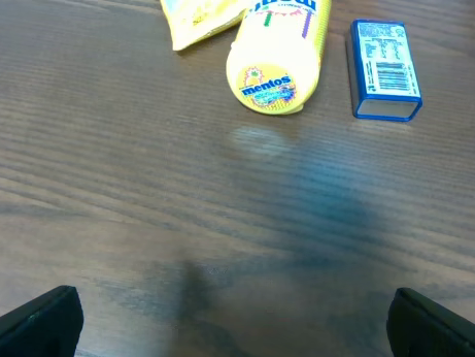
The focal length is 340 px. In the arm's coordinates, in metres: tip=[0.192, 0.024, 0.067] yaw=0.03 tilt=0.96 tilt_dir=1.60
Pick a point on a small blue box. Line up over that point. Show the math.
Small blue box: at (386, 94)
Where the gripper would land: (228, 333)
Offset right in the picture ≈ 0.097 m
Offset up in the picture ≈ 0.137 m
Picture right, in the arm's axes = (cos(yaw), sin(yaw)) = (cos(0.03), sin(0.03)) = (1.000, 0.030)
Picture up, in the arm's axes = (-sin(yaw), cos(yaw)) = (-0.030, 1.000)
Move = offset right × picture right + offset up × picture up = 0.097 × (1.000, 0.030) + 0.137 × (-0.030, 1.000) = (0.093, 0.140) m
New position = tip + move = (0.192, 0.024) + (0.093, 0.140) = (0.285, 0.164) m
Length of the move = √(0.093² + 0.140²) = 0.168 m
Already lined up (within 0.02 m)? 0.168 ≥ 0.02, so no
